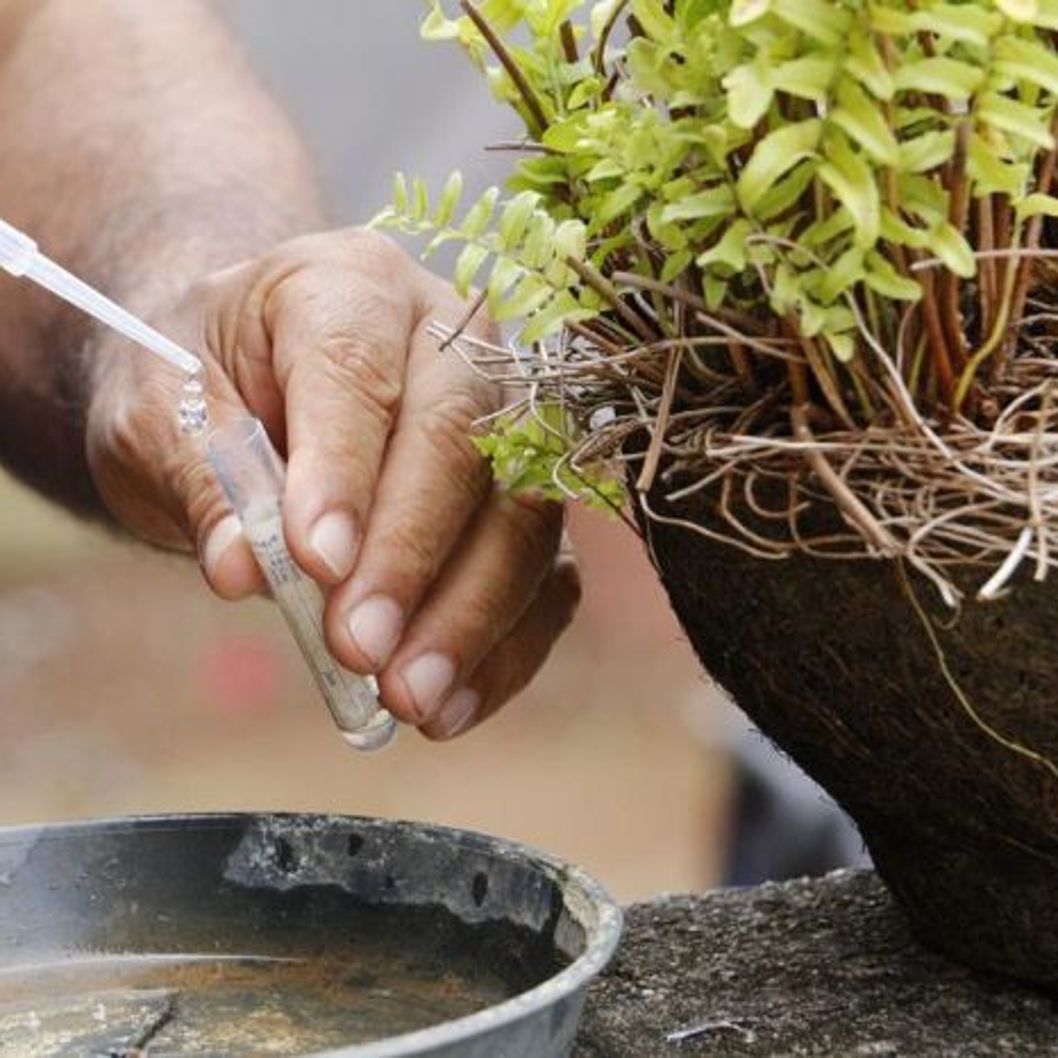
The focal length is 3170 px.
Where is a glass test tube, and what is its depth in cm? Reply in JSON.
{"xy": [289, 582], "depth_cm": 67.8}
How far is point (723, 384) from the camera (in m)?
0.57
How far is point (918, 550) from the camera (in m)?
0.54
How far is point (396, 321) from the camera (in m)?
0.71
